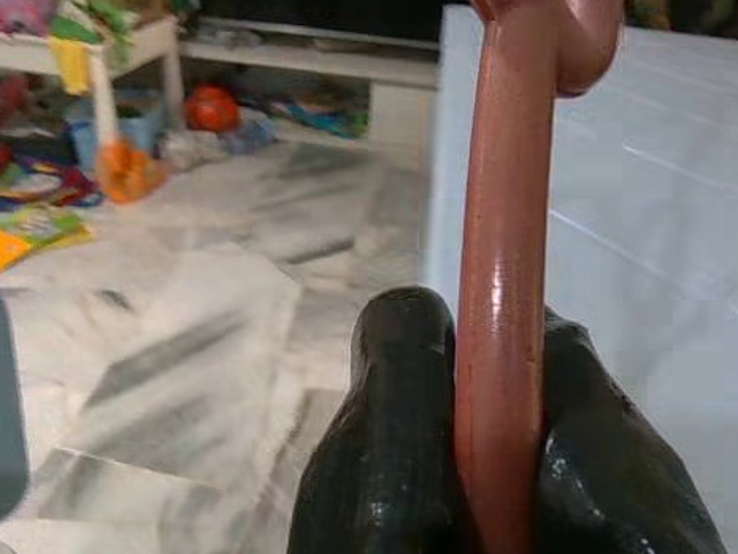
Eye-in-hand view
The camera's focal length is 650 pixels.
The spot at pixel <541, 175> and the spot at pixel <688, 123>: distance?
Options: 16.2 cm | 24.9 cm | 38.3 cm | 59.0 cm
38.3 cm

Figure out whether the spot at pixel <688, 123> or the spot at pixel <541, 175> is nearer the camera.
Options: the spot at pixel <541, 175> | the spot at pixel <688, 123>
the spot at pixel <541, 175>

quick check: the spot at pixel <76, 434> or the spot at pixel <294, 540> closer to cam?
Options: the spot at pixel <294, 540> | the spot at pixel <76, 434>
the spot at pixel <294, 540>

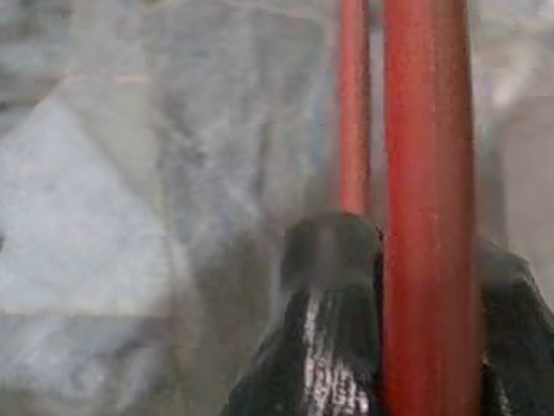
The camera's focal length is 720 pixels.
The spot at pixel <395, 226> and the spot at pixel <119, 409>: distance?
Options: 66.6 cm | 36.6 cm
66.6 cm

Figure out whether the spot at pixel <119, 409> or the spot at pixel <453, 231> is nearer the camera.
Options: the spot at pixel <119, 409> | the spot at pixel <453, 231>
the spot at pixel <453, 231>

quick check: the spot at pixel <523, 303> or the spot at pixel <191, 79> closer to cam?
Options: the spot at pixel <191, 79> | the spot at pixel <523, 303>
the spot at pixel <523, 303>

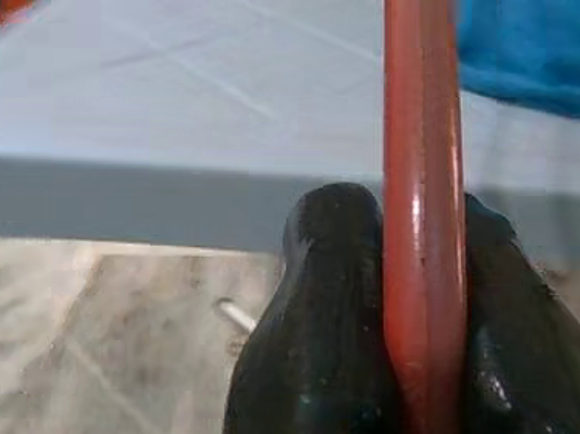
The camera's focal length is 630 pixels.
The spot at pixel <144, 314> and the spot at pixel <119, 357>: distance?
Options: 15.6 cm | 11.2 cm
11.2 cm

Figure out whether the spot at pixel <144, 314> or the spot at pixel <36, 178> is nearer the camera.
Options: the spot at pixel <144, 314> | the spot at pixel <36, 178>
the spot at pixel <36, 178>

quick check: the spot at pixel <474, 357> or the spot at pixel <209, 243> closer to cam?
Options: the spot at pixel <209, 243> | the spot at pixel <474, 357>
the spot at pixel <474, 357>

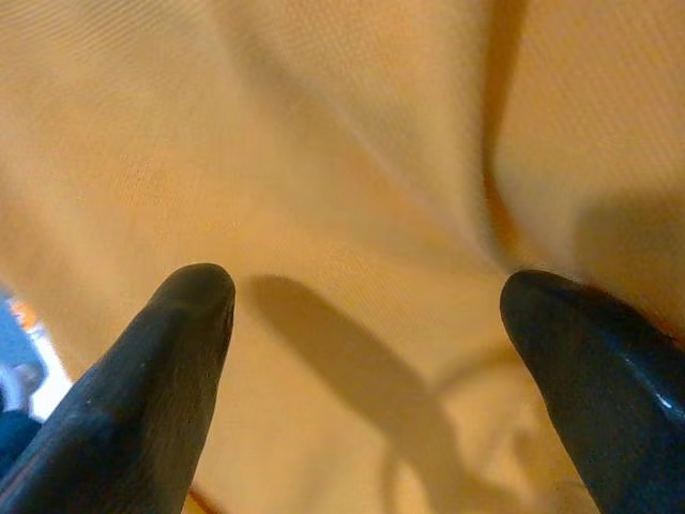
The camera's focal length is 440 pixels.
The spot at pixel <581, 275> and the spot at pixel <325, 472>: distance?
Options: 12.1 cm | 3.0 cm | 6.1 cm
12.1 cm

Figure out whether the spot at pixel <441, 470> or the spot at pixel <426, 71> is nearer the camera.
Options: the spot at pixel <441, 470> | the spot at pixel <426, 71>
the spot at pixel <426, 71>

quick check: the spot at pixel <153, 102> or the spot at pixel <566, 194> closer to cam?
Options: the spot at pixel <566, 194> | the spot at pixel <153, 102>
the spot at pixel <566, 194>

